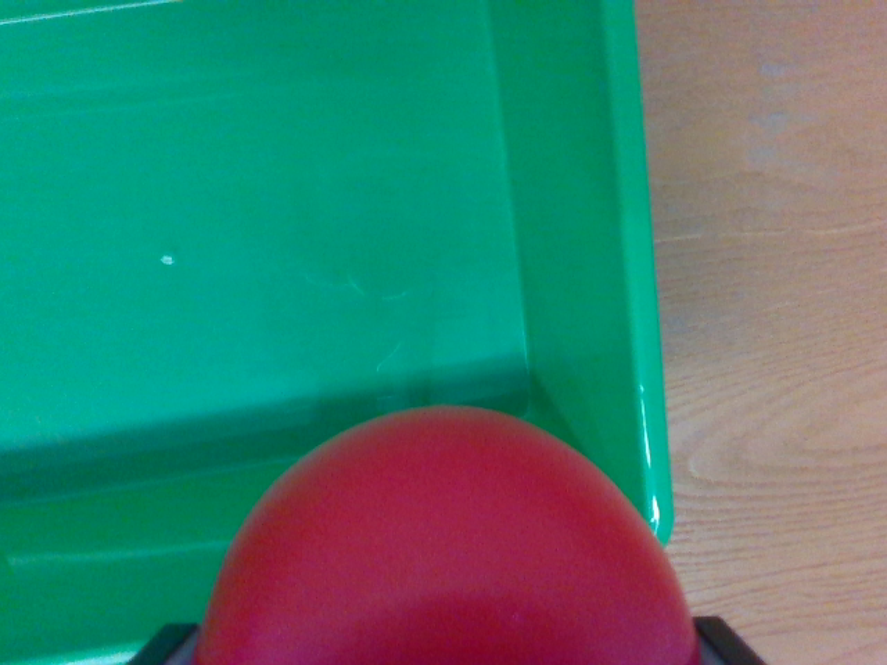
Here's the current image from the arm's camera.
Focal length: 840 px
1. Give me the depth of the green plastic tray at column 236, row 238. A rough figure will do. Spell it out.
four hundred eighteen millimetres
